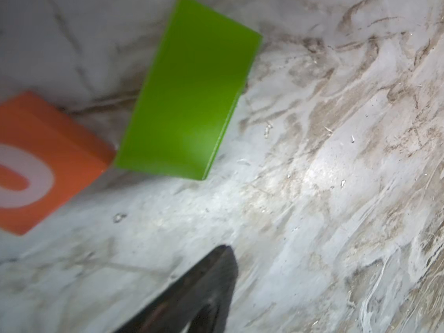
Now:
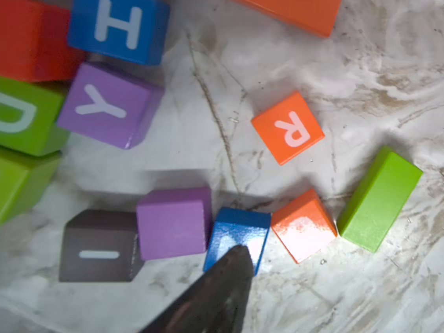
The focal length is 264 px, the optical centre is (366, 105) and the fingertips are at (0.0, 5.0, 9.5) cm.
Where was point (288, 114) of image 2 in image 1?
out of view
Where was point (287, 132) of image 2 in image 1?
out of view
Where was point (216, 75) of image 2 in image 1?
out of view
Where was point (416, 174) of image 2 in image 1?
[247, 42]
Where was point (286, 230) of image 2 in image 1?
out of view
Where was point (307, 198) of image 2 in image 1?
[20, 114]
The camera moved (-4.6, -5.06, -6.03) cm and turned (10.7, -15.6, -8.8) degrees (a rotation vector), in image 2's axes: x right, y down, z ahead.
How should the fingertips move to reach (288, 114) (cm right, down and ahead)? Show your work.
Same point in image 1: out of view, so can't triangulate
Estimated depth ≈ 14.5 cm
Right of the camera = (x - centre x) * depth / focal length = (288 - 366) * 14.5 / 264 = -4.3 cm
Down from the camera = (y - centre y) * depth / focal length = (114 - 105) * 14.5 / 264 = 0.5 cm
Offset = (right, down, depth) - fingertips = (-4.3, 0.5, 14.5) - (0.0, 5.0, 9.5) = (-4.3, -4.5, 5.0) cm
If I closed now, would that point be between the fingertips? no
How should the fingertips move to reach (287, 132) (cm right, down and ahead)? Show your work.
Same point in image 1: out of view, so can't triangulate
Estimated depth ≈ 14.7 cm
Right of the camera = (x - centre x) * depth / focal length = (287 - 366) * 14.7 / 264 = -4.4 cm
Down from the camera = (y - centre y) * depth / focal length = (132 - 105) * 14.7 / 264 = 1.5 cm
Offset = (right, down, depth) - fingertips = (-4.4, 1.5, 14.7) - (0.0, 5.0, 9.5) = (-4.4, -3.5, 5.2) cm
If I closed now, would that point be between the fingertips? no
